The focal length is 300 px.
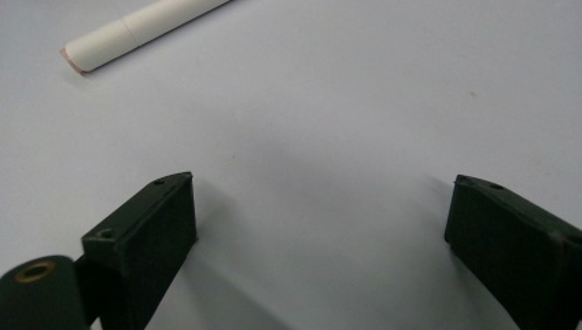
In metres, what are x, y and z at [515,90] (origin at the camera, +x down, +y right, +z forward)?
(-0.033, 0.098, 0.128)

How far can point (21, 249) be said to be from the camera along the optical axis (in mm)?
97

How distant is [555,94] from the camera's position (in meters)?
0.127

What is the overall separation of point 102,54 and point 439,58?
0.150 meters

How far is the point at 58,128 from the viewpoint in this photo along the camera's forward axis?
11.8 cm

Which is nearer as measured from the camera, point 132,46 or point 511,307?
point 511,307

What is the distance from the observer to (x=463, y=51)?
0.138m

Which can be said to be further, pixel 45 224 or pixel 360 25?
pixel 360 25

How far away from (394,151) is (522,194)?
0.047 meters

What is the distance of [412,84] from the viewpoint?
5.08 inches

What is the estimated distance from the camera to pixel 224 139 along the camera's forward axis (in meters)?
0.116

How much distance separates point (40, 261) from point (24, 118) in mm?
97

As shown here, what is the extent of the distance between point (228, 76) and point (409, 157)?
3.26 inches

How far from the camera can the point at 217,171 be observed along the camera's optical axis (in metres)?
0.110

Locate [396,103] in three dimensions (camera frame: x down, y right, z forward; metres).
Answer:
(-0.026, 0.044, 0.124)

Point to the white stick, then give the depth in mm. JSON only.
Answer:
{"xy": [136, 32], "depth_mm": 130}

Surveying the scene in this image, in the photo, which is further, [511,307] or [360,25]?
[360,25]

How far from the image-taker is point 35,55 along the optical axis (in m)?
0.136
